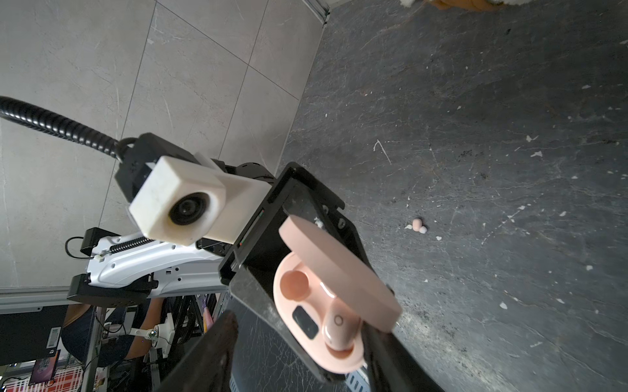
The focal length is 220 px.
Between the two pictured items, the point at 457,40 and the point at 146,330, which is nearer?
the point at 457,40

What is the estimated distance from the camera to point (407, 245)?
41.1cm

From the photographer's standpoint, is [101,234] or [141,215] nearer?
[141,215]

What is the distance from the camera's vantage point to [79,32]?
475mm

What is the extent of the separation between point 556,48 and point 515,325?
14.47 inches

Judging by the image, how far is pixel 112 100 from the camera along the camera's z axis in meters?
0.537

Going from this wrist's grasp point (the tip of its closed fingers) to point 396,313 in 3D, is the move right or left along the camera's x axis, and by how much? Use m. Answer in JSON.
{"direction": "right", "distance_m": 0.037}

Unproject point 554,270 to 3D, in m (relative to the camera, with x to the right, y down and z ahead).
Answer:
(0.321, 0.087, 0.277)

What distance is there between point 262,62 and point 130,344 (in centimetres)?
143.2

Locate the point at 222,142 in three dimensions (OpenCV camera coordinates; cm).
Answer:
(-25.7, -16.7, 71.9)

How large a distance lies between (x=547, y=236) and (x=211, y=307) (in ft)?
3.440

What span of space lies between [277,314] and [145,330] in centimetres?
141.6

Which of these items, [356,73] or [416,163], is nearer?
[416,163]

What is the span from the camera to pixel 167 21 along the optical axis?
554 millimetres

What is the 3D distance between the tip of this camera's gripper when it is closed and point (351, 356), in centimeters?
2.8

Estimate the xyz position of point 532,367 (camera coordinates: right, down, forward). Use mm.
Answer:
(291, 200, 275)

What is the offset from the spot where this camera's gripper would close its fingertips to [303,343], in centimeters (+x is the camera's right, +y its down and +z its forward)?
(0.2, 1.6, 1.1)

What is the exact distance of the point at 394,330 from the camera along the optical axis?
399mm

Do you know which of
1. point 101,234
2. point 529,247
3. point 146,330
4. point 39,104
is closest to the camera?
point 529,247

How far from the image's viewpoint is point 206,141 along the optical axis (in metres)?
0.691

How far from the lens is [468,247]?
0.343 metres

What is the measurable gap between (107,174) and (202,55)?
1.289 ft

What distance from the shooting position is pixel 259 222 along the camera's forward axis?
15.3 centimetres

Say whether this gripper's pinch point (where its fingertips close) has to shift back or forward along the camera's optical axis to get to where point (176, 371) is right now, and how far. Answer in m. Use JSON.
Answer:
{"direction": "back", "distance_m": 0.031}

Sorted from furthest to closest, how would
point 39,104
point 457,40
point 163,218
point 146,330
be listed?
1. point 146,330
2. point 39,104
3. point 457,40
4. point 163,218

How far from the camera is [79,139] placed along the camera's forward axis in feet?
0.413

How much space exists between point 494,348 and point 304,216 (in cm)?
36.5
